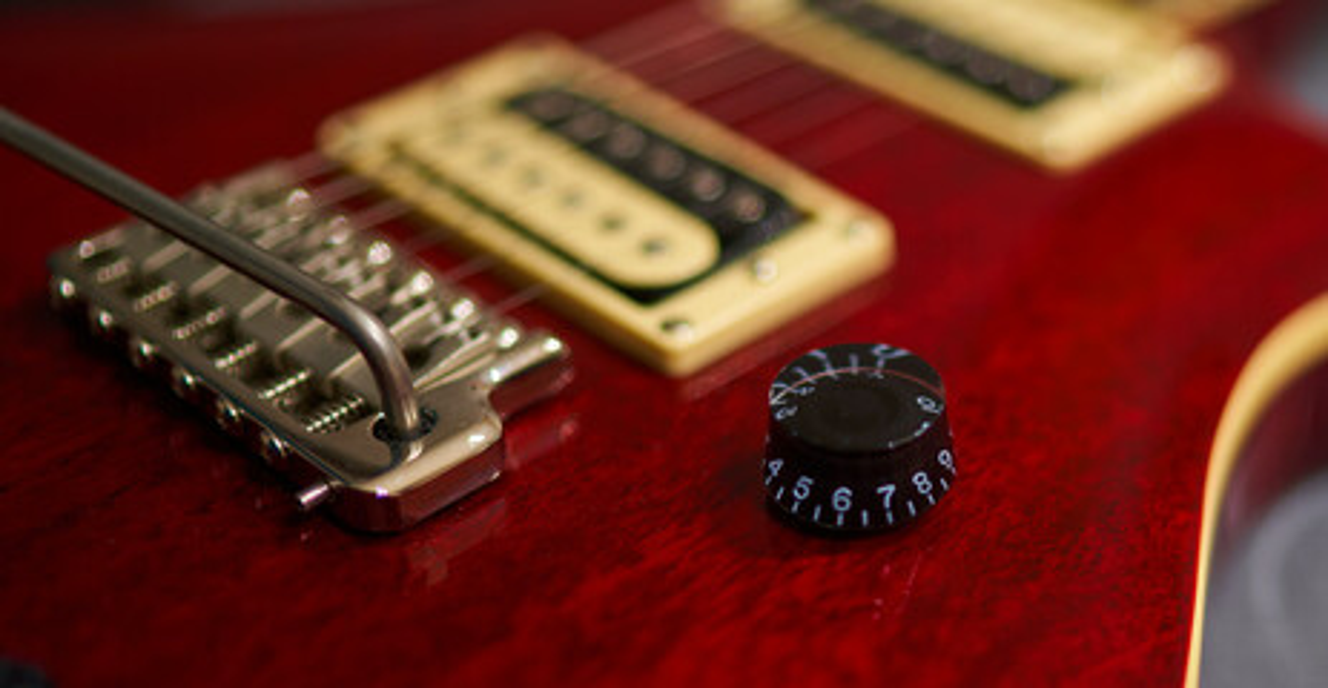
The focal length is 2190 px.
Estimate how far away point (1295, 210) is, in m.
0.354
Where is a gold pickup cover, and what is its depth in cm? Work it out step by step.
Location: (615, 199)
Opposite edges: (345, 113), (850, 285)
Apparent size = sqrt((850 - 345)**2 + (285 - 113)**2) = 533 px
True size ~ 8.2 cm
Distance = focal length * true size / apparent size = 2190 * 8.2 / 533 = 33.7 cm
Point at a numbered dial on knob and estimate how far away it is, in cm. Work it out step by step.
Location: (859, 440)
Opposite edges: (767, 494), (942, 388)
Apparent size = sqrt((942 - 767)**2 + (494 - 388)**2) = 205 px
True size ~ 2.6 cm
Distance = focal length * true size / apparent size = 2190 * 2.6 / 205 = 27.8 cm
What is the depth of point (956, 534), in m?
0.283
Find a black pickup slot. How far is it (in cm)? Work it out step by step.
Location: (666, 170)
Opposite edges: (523, 93), (787, 230)
Apparent size = sqrt((787 - 523)**2 + (230 - 93)**2) = 297 px
True size ~ 4.7 cm
Distance = focal length * true size / apparent size = 2190 * 4.7 / 297 = 34.7 cm
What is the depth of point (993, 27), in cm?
39.0
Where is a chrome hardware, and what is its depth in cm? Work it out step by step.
Location: (308, 354)
Opposite edges: (61, 250), (497, 434)
Apparent size = sqrt((497 - 61)**2 + (434 - 250)**2) = 473 px
True size ~ 6.4 cm
Distance = focal length * true size / apparent size = 2190 * 6.4 / 473 = 29.6 cm
